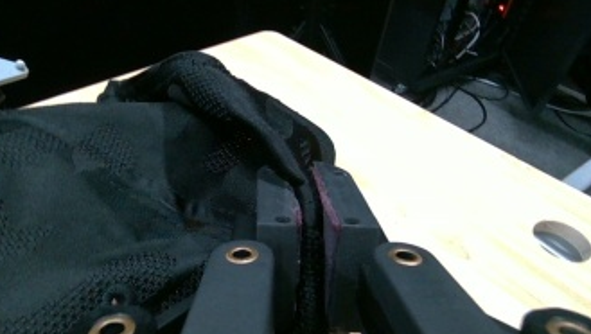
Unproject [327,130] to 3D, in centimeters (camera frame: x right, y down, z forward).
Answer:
(4.0, -4.6, 50.0)

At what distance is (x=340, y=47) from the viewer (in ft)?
5.300

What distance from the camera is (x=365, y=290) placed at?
2.96 inches

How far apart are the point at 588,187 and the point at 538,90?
0.432 metres

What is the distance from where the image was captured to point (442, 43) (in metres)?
1.738

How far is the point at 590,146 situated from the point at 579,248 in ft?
5.324

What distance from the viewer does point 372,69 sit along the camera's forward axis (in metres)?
1.571

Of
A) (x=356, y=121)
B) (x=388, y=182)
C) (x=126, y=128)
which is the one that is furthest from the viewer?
(x=356, y=121)

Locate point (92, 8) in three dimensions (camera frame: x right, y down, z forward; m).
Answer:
(-0.543, -0.426, 1.019)

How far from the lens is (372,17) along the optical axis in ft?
4.776

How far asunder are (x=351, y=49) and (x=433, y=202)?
1278 millimetres

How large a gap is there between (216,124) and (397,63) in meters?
1.711

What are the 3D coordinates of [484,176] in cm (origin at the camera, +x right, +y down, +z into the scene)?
(21.0, 1.1, 45.0)

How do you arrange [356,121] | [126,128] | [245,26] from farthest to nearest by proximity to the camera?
1. [245,26]
2. [356,121]
3. [126,128]

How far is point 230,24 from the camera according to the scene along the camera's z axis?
4.478 ft

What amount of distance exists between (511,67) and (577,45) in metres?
0.414

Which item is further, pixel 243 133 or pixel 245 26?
pixel 245 26

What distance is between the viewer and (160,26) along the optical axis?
1.183m

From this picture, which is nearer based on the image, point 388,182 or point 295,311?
point 295,311

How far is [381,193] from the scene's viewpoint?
42.2 cm

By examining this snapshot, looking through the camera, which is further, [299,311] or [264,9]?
[264,9]

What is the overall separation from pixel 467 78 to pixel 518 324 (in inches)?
72.97

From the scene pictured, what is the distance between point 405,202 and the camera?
0.413 metres
